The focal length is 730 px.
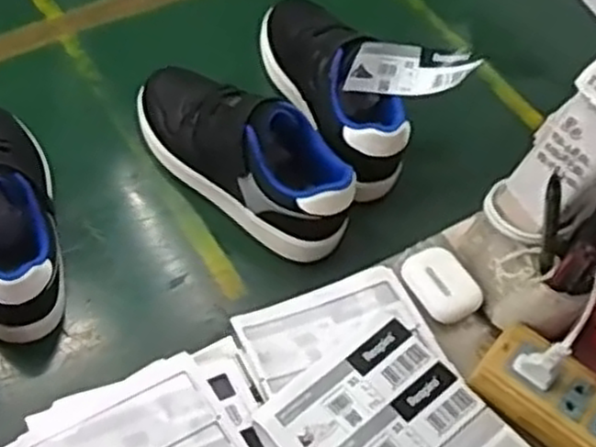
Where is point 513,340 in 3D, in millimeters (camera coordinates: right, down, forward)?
(146, 85, 572)

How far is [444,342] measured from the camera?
59.1 cm

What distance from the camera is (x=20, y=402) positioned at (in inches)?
20.62

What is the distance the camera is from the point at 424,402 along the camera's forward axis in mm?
551

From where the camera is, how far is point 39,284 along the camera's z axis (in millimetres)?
493

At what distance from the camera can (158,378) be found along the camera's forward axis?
51.4 cm

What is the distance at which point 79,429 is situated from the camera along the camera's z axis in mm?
477

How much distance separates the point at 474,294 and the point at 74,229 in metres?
0.324

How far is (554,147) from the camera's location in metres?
0.516

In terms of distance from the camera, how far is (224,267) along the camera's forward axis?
2.021 feet

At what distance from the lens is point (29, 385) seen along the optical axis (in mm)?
531

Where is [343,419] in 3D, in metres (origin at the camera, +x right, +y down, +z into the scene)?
(0.027, 0.140, 0.533)

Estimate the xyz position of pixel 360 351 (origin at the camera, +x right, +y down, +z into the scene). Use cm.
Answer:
(4.0, 9.5, 56.0)

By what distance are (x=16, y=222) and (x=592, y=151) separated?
392 mm
